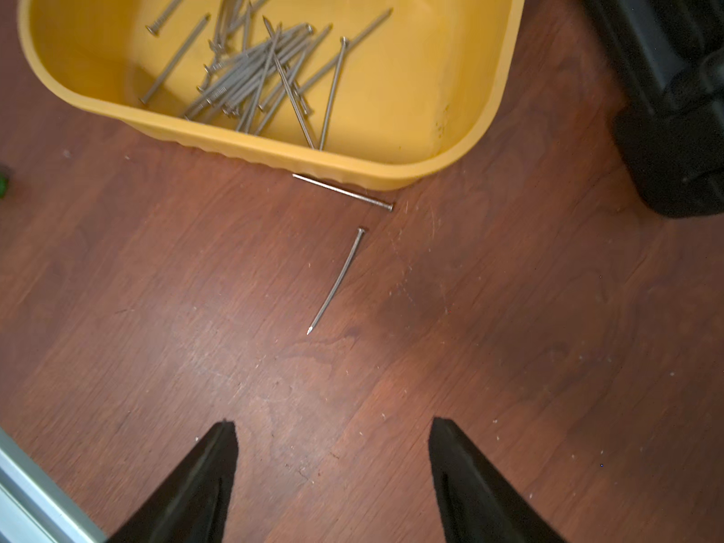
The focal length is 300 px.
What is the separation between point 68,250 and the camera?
0.200m

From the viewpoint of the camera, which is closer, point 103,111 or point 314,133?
point 103,111

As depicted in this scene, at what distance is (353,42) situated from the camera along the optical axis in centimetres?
21.0

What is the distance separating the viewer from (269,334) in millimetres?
204

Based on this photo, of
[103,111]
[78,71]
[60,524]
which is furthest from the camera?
[60,524]

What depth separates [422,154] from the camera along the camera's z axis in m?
0.212

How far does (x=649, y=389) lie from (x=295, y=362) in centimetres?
23.1

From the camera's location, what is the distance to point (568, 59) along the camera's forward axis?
220 mm

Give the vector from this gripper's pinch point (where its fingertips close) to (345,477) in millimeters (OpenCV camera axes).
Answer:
(-4, 78, 108)

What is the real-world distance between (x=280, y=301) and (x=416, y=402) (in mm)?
110

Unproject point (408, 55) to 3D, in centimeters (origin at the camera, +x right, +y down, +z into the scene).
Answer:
(3.1, -14.0, 21.3)

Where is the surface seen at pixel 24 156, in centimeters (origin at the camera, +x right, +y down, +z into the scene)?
(-24.8, -7.9, 20.1)

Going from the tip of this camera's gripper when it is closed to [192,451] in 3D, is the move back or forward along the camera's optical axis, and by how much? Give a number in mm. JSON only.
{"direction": "back", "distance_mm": 19}

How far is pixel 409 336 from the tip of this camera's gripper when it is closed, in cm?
12.0

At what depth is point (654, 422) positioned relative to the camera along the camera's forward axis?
216 mm

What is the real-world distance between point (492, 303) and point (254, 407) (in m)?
0.172

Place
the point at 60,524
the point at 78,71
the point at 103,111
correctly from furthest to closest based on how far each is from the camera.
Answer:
the point at 60,524 > the point at 78,71 > the point at 103,111

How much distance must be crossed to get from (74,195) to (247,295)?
144 millimetres

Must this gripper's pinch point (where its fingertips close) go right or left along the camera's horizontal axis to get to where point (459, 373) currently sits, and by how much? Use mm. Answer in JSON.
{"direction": "right", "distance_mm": 71}

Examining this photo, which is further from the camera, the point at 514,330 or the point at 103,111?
the point at 514,330

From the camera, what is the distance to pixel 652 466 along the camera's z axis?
8.47 inches

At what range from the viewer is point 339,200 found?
0.687 ft

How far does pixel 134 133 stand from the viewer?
203mm

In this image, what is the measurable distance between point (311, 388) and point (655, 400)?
0.224 meters

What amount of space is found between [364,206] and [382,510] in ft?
0.617

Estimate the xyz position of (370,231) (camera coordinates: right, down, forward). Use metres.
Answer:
(0.005, -0.026, 0.210)
